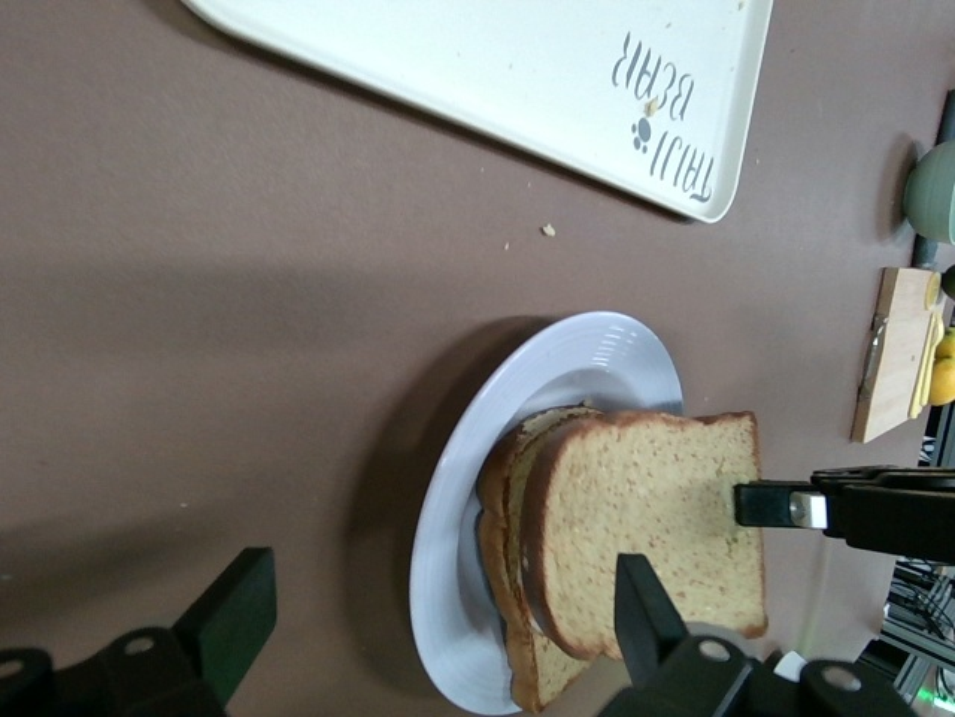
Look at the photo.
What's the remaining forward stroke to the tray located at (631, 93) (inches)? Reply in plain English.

Something like 7.1 inches.

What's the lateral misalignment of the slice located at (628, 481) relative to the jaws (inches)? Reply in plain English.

3.4 inches to the right or so.

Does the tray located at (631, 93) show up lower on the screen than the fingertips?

No.

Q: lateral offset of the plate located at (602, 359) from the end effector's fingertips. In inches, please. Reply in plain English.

2.9 inches to the right to line up with the plate located at (602, 359).

